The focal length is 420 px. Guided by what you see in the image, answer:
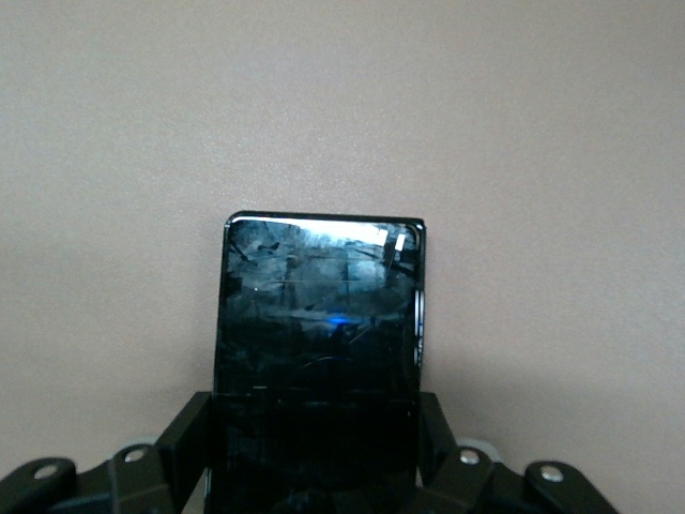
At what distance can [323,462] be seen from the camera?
13.9 centimetres

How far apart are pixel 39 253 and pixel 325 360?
0.121 metres

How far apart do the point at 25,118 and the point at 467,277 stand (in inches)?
7.35

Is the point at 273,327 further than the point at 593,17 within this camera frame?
No

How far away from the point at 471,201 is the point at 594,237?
0.050m

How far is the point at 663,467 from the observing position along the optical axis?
15.3cm

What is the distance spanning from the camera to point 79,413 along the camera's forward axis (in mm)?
156

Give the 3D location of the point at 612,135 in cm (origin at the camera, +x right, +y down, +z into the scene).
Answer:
(10.6, -4.9, 16.3)

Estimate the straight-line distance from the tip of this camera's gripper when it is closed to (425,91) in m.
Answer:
0.133

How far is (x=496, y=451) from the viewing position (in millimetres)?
146

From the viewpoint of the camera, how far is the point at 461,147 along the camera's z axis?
163mm

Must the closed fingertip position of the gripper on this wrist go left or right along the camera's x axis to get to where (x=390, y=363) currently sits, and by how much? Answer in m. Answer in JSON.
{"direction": "right", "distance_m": 0.026}

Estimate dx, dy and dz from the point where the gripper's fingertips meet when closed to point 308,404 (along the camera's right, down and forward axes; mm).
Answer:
(-2, -10, -23)

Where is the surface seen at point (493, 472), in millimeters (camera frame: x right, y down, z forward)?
(38, 55, 105)

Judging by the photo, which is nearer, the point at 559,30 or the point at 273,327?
the point at 273,327

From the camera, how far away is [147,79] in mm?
166

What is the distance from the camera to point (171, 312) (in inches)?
6.24

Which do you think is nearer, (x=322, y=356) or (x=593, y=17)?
(x=322, y=356)

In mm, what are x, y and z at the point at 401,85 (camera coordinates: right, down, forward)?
(23, -69, 165)

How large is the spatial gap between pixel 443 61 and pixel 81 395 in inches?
7.57

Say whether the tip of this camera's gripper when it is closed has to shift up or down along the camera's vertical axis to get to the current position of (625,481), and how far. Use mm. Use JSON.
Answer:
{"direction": "down", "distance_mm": 23}

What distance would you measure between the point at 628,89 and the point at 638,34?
23mm

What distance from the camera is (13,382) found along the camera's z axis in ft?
0.515

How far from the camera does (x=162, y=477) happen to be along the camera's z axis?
0.102 meters
